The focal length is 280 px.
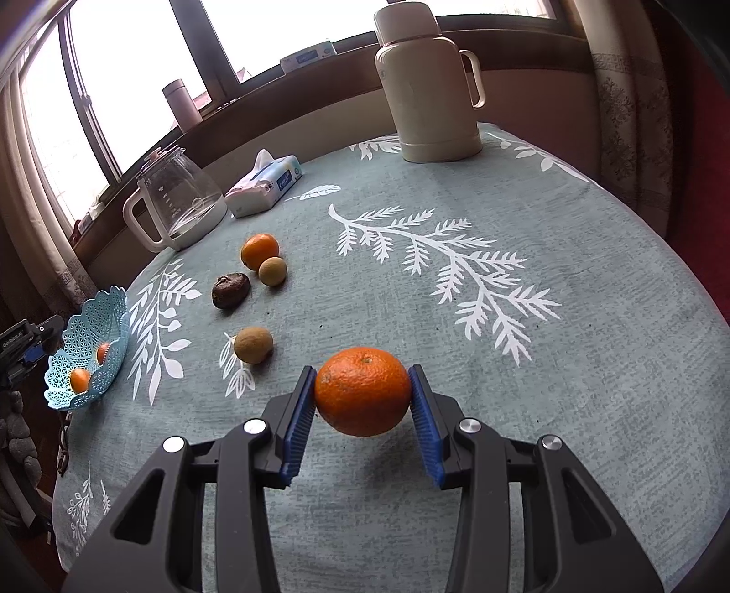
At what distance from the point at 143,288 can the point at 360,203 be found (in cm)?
41.8

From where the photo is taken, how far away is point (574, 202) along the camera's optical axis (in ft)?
0.633

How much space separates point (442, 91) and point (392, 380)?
14.13 inches

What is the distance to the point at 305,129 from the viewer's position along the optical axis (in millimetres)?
556

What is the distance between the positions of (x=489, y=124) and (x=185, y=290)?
0.593 m

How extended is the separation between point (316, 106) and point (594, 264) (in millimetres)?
624

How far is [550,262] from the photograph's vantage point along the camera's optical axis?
16.4cm

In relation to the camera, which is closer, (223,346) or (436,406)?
(436,406)

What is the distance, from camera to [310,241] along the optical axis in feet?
0.946

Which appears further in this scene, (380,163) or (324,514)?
(380,163)

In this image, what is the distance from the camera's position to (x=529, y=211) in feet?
0.683

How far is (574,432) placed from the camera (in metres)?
0.091

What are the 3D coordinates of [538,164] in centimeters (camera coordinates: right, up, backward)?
(20.5, 16.0, -25.2)

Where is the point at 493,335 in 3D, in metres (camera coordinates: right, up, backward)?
(0.074, -0.019, -0.146)

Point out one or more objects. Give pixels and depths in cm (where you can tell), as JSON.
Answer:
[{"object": "table", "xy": [548, 411], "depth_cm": 10.5}, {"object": "wrinkled brown fruit", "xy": [231, 290], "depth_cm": 24.8}, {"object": "basket", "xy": [87, 361]}]

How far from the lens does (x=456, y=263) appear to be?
0.193 meters

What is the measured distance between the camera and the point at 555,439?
0.061 metres

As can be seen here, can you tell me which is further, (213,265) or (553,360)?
(213,265)
